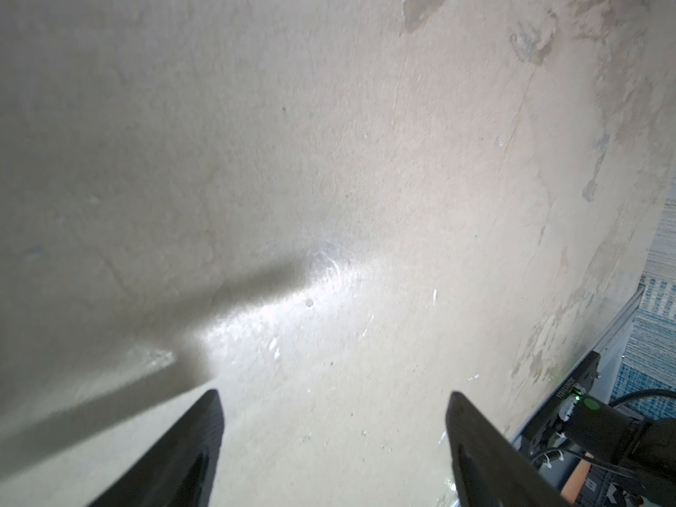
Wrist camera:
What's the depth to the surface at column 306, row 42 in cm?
9.0 centimetres.
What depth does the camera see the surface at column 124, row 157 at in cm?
7.5 centimetres.
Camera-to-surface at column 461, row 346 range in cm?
19.5 centimetres.
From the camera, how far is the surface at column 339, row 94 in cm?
10.0 centimetres.
